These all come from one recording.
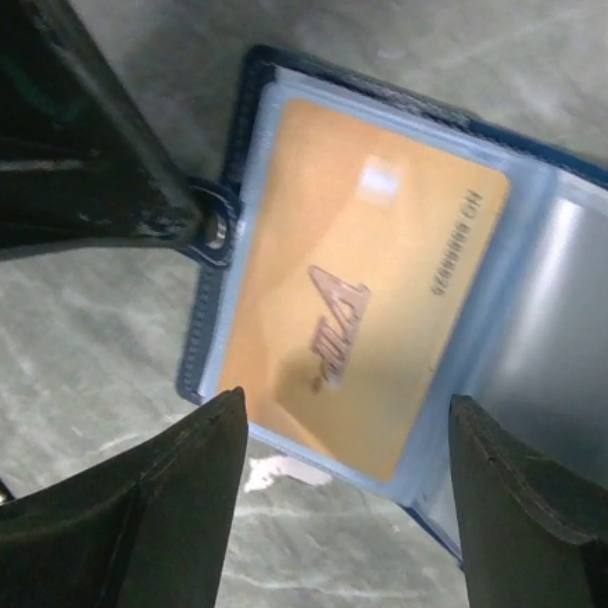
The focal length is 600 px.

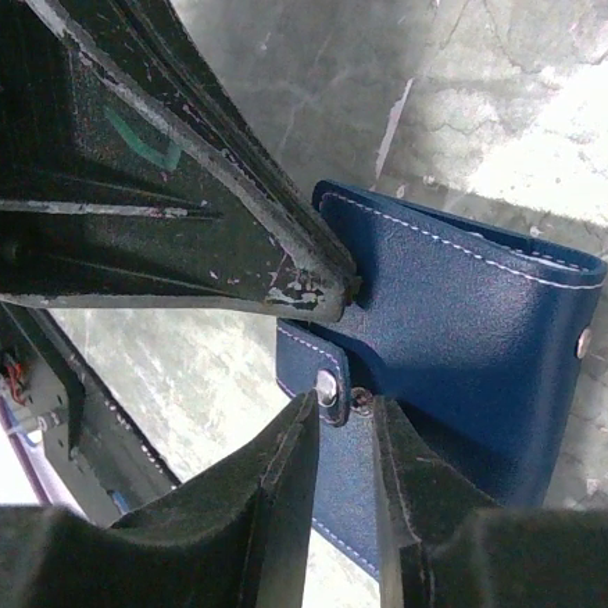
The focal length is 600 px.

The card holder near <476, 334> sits 41 mm from the gripper's fingertips.
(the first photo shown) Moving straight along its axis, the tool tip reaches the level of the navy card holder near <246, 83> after 61 mm.
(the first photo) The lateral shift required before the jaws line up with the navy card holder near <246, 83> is 25 mm left.
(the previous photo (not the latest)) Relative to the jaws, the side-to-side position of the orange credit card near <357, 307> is 3 mm right.
